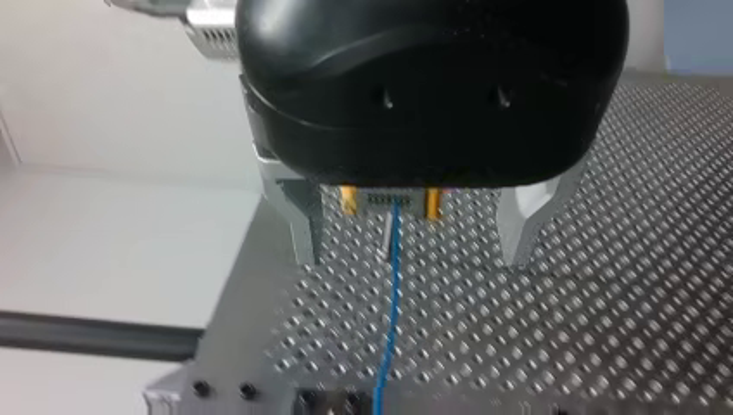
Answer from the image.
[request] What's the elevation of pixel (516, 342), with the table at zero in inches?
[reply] 0.0 inches.
